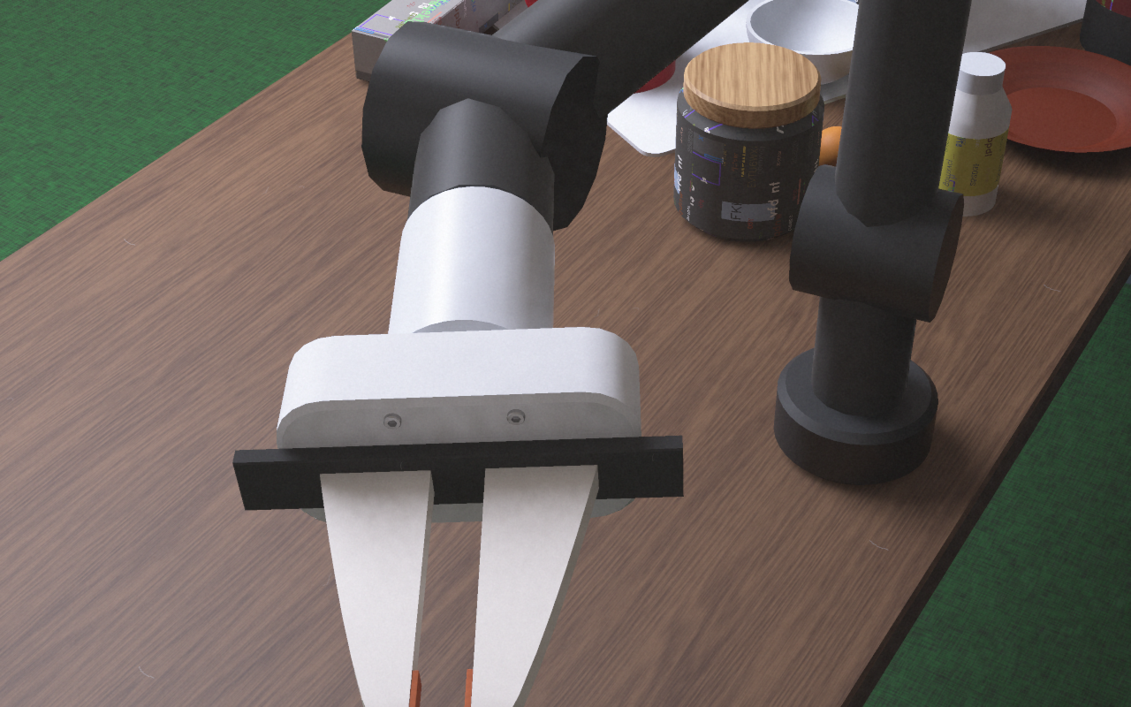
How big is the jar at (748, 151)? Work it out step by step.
Real span ≈ 12.2 cm
Edges: (744, 241), (753, 43)
Apparent span = √((753 − 744)² + (241 − 43)²) = 198 px
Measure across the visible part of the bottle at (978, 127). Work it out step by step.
Real span ≈ 10.1 cm
Edges: (963, 216), (992, 55)
Apparent span = √((992 − 963)² + (216 − 55)²) = 164 px
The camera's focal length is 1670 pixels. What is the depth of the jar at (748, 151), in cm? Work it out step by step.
Depth = focal length × real span / apparent span = 1670 × 12.2 / 198 = 102.9 cm
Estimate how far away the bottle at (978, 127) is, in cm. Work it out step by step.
Depth = focal length × real span / apparent span = 1670 × 10.1 / 164 = 102.8 cm
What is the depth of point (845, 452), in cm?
83.7
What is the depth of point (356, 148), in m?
1.12
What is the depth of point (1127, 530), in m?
1.91
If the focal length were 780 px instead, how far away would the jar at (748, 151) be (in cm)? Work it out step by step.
Depth = focal length × real span / apparent span = 780 × 12.2 / 198 = 48.1 cm
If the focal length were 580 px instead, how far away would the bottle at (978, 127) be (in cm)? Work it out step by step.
Depth = focal length × real span / apparent span = 580 × 10.1 / 164 = 35.7 cm
